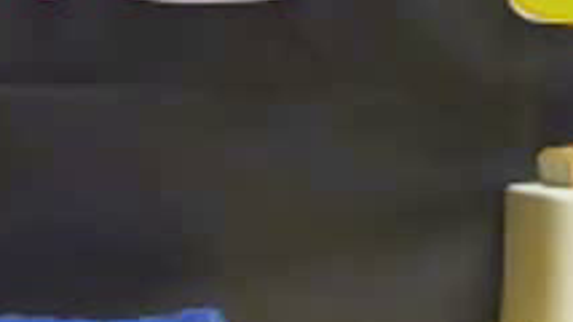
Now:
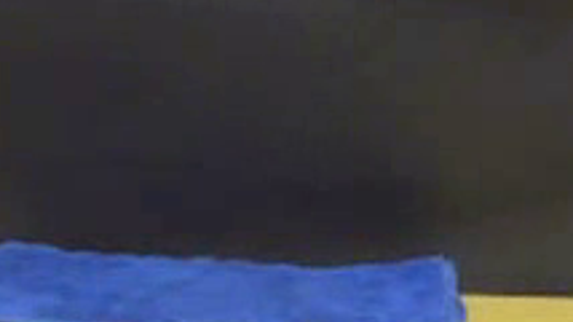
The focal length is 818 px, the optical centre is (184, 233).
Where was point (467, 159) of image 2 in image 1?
[219, 220]
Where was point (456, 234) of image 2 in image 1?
[215, 286]
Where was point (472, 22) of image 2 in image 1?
[211, 100]
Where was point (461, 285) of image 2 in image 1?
out of view
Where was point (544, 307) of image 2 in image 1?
out of view
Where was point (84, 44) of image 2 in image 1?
out of view
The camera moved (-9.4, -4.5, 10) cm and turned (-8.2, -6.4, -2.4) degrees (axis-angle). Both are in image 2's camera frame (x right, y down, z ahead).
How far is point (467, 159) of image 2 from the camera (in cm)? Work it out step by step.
Same point in image 1: (219, 220)
Lens distortion: too large to triangulate
Estimated depth ~ 54.3 cm
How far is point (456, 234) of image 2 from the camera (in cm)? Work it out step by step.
Same point in image 1: (215, 286)
Lens distortion: too large to triangulate
Estimated depth ~ 57.2 cm
